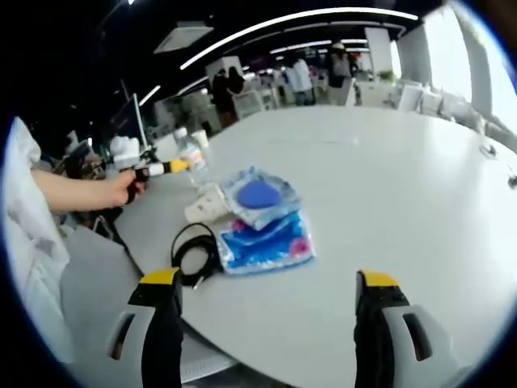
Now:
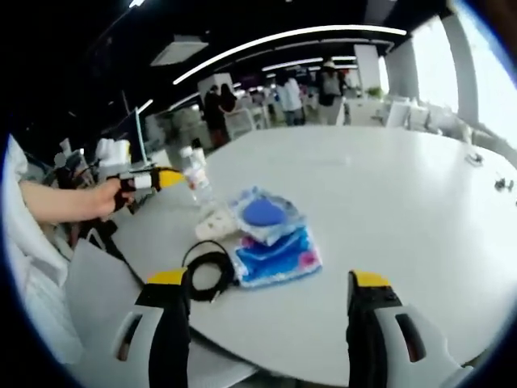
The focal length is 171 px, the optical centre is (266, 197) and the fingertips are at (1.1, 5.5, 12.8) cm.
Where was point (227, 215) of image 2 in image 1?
[217, 197]
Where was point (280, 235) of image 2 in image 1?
[271, 219]
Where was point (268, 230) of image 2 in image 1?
[259, 213]
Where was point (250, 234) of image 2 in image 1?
[241, 217]
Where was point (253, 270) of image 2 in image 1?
[240, 256]
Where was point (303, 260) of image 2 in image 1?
[295, 247]
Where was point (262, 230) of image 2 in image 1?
[253, 213]
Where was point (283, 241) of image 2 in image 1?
[274, 225]
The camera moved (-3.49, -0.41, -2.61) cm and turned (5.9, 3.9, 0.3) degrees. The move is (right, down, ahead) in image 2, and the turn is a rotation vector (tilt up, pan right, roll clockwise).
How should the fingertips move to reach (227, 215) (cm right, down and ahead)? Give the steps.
In image 1: (217, 197)
Lens distortion: small
Corrected for the turn = (217, 197) rotated by (-5.9, -3.9, -0.3) degrees = (204, 215)
Shift in x = 204 − 227 = -23 px
Pixels from centre = 204 − 266 = -62 px
Depth = (focal length × move right − pixels from centre × move ahead) / shift = (171 × (-3.49) − (-62) × (-2.61)) / (-23) = (-596.79 − 161.82) / (-23) = -758.61 / (-23) = 33.0 cm
Right of the camera ≈ -7.7 cm
Down from the camera ≈ 3.6 cm
Offset = (right, down, depth) − fingertips = (-7.7, 3.6, 33.0) − (1.1, 5.5, 12.8) = (-8.8, -1.9, 20.2) cm
Is that point where the fingertips would close? no
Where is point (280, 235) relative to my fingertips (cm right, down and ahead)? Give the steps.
In image 1: (271, 219)
Lens distortion: small
Corrected for the turn = (271, 219) rotated by (-5.9, -3.9, -0.3) degrees = (259, 237)
Shift in x = 259 − 280 = -21 px
Pixels from centre = 259 − 266 = -7 px
Depth = (focal length × move right − pixels from centre × move ahead) / shift = (171 × (-3.49) − (-7) × (-2.61)) / (-21) = (-596.79 − 18.27) / (-21) = -615.06 / (-21) = 29.3 cm
Right of the camera ≈ 2.5 cm
Down from the camera ≈ 6.7 cm
Offset = (right, down, depth) − fingertips = (2.5, 6.7, 29.3) − (1.1, 5.5, 12.8) = (1.4, 1.2, 16.5) cm
Is that point where the fingertips would close? no
